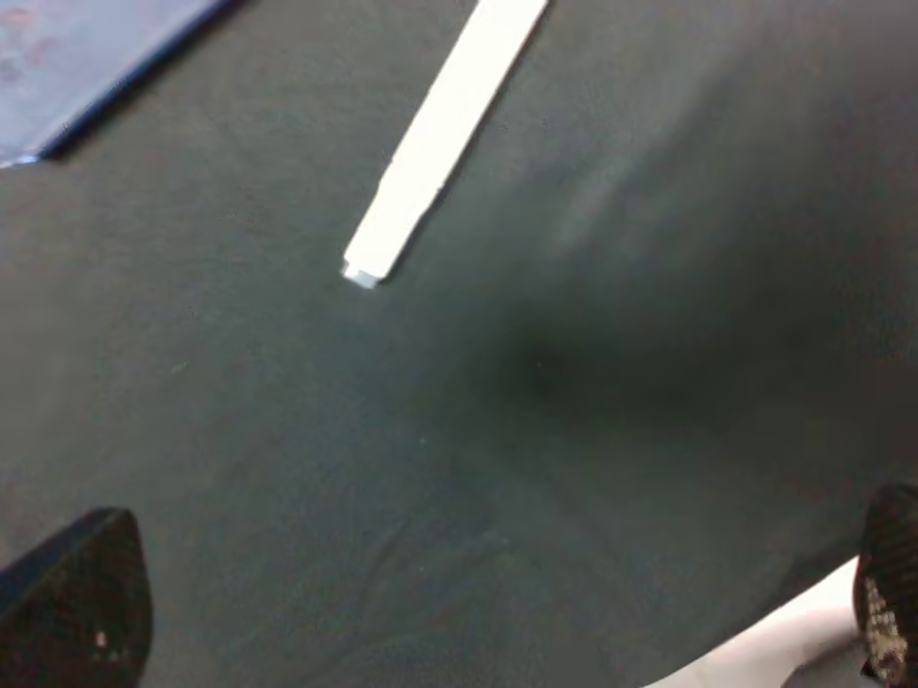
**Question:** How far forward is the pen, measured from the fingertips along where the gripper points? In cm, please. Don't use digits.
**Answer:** Sixteen centimetres.

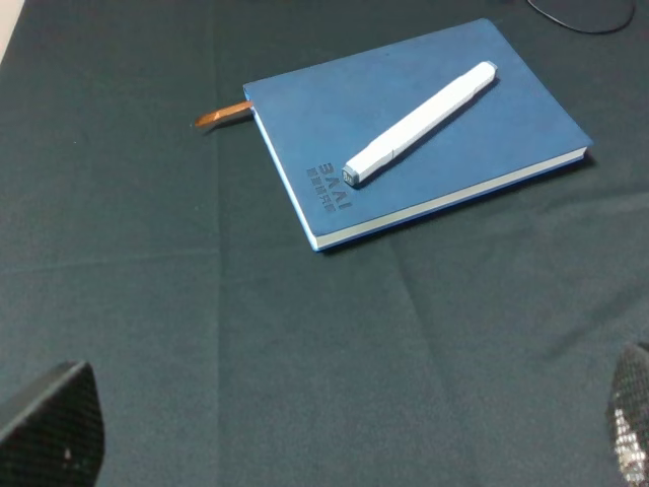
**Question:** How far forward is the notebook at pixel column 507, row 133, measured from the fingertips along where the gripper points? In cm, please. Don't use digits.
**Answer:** Thirty-three centimetres.

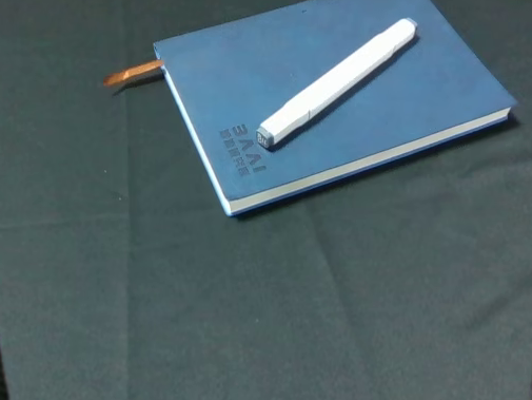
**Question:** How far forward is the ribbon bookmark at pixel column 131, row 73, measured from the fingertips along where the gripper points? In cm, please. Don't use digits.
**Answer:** Thirty-six centimetres.

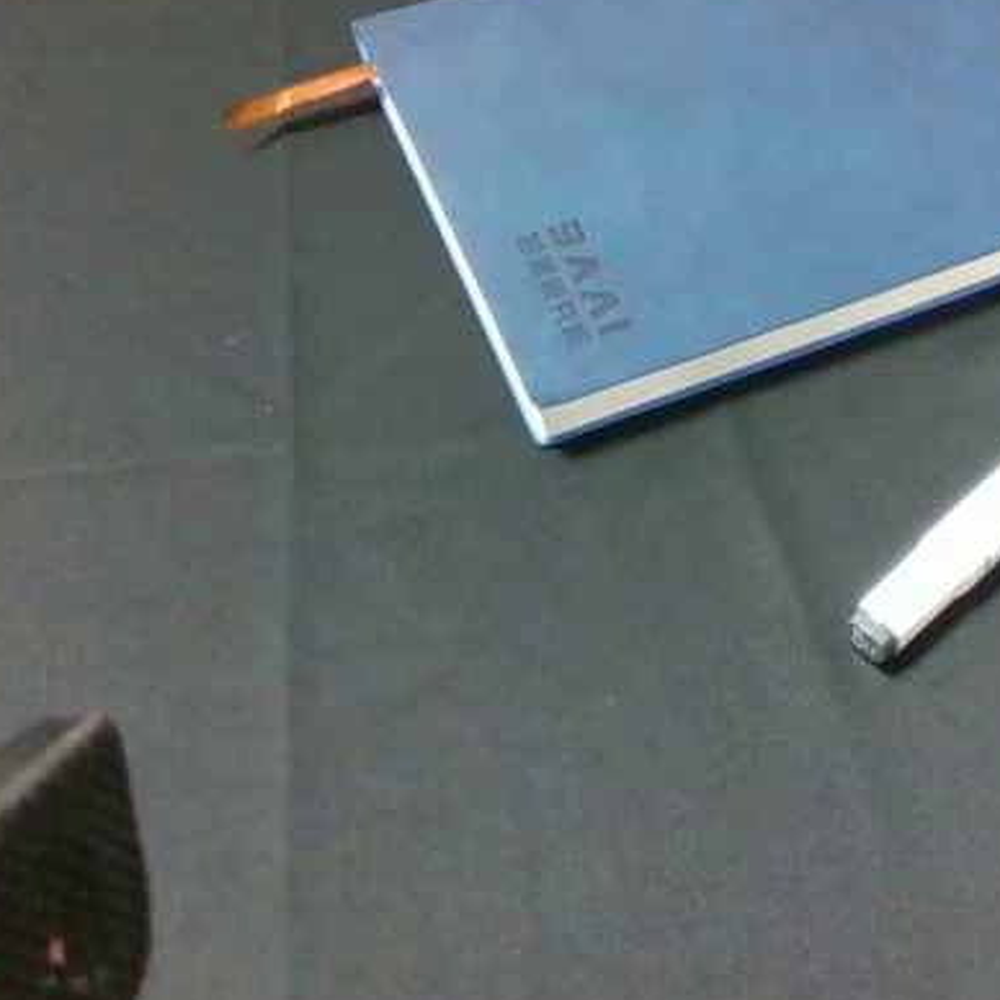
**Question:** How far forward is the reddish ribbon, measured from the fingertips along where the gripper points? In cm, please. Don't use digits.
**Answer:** Thirty-five centimetres.

